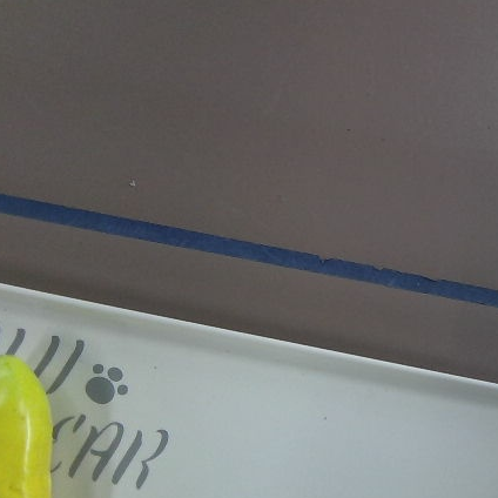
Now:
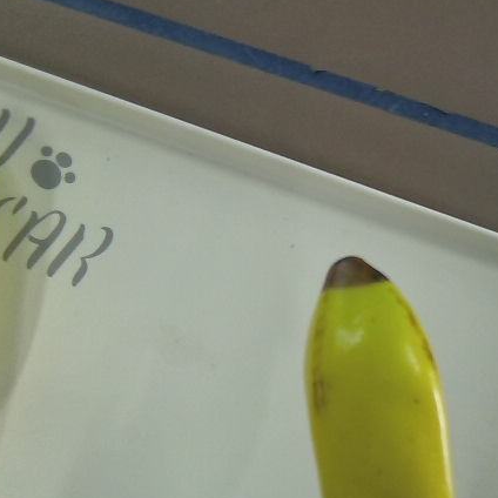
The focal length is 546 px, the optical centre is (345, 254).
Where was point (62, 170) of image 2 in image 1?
[115, 384]
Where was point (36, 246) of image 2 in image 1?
[100, 458]
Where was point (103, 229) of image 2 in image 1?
[159, 432]
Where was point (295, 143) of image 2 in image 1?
[315, 326]
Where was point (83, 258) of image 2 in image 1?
[144, 462]
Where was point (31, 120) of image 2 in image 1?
[80, 342]
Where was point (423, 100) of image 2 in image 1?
[414, 272]
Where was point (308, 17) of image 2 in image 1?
[310, 214]
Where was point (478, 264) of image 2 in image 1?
[478, 407]
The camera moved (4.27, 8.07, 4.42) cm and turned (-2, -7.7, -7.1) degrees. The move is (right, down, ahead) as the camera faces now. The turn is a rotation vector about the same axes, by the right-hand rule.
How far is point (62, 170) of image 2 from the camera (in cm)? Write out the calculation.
Match in image 1: (115, 384)
Lens distortion: small
Without the rotation = (115, 384) rotated by (2, 7.7, 7.1) degrees = (186, 335)
Parallax in y = 335 - 170 = 165 px
Pixels from centre = 335 - 254 = 81 px
Depth = (focal length * move down - pixels from centre * move ahead) / parallax = (546 * 8.07 - 81 * 4.42) / 165 = (4406.22 - 358.02) / 165 = 4048.2 / 165 = 24.5 cm
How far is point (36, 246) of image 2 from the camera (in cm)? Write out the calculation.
Match in image 1: (100, 458)
Lens distortion: small
Without the rotation = (100, 458) rotated by (2, 7.7, 7.1) degrees = (165, 401)
Parallax in y = 401 - 246 = 155 px
Pixels from centre = 401 - 254 = 147 px
Depth = (focal length * move down - pixels from centre * move ahead) / parallax = (546 * 8.07 - 147 * 4.42) / 155 = (4406.22 - 649.74) / 155 = 3756.48 / 155 = 24.2 cm
